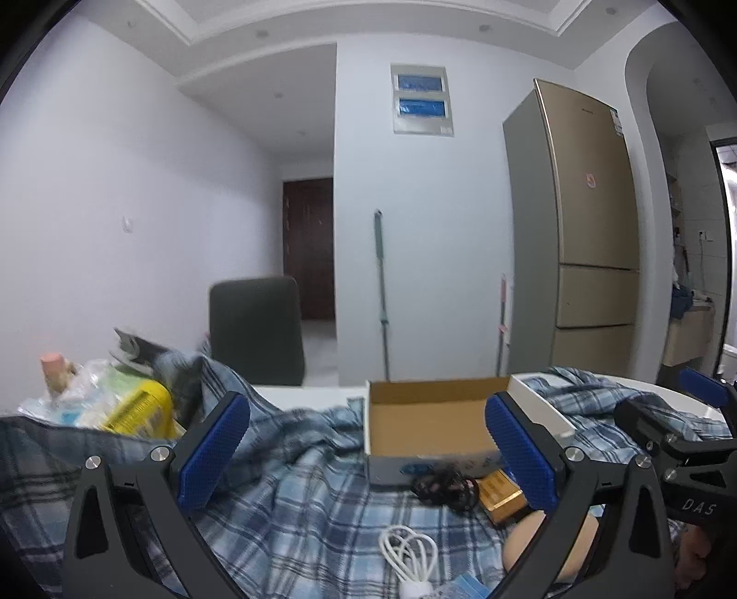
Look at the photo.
<question>what is distance of the plaid shirt located at x=295, y=498 to the camera
Round it.</question>
<answer>approximately 0.2 m</answer>
<question>Has the surface at x=129, y=379 got more than 0.9 m of space between it and the camera?</question>
<answer>no</answer>
<question>Quick one: depth of the surface at x=228, y=144? Round it.</question>
<answer>approximately 2.2 m</answer>
<question>Which of the surface at x=315, y=249 or the surface at x=598, y=341 is the shorter distance from the camera?</question>
<answer>the surface at x=598, y=341</answer>
<question>Distance of the surface at x=260, y=136 from the lens? Round it.</question>
<answer>approximately 2.7 m</answer>
